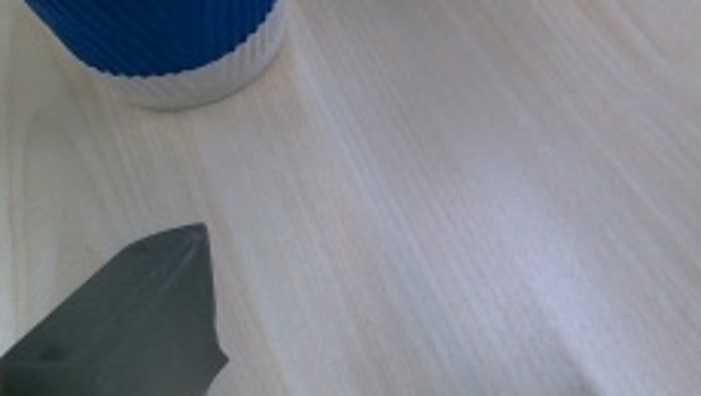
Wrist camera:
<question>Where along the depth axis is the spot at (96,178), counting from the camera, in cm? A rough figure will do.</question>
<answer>approx. 18 cm</answer>
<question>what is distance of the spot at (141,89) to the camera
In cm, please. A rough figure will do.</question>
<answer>approx. 17 cm</answer>
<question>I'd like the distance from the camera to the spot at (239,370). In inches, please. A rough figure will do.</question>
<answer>approx. 6 in</answer>
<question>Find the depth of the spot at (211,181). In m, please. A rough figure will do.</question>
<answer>approx. 0.17 m</answer>
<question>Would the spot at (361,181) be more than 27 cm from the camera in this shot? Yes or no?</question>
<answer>no</answer>
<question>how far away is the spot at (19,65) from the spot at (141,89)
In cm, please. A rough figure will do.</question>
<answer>approx. 5 cm</answer>
